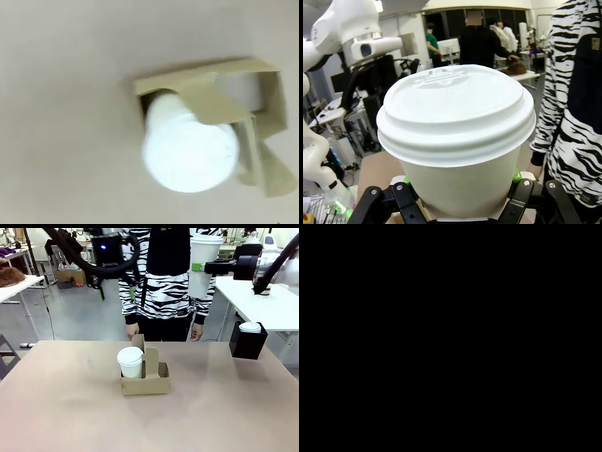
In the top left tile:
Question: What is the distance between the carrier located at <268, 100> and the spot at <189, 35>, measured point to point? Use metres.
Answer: 0.147 metres

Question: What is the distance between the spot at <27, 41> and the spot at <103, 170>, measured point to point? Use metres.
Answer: 0.222 metres

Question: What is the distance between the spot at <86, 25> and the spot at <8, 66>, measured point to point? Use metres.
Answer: 0.124 metres

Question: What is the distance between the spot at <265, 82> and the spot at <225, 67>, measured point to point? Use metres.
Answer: 0.073 metres

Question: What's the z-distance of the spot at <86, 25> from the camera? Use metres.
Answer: 0.441 metres

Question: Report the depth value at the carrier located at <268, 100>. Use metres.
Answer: 0.467 metres

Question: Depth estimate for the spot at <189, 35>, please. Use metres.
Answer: 0.455 metres

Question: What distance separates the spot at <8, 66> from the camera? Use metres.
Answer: 0.446 metres

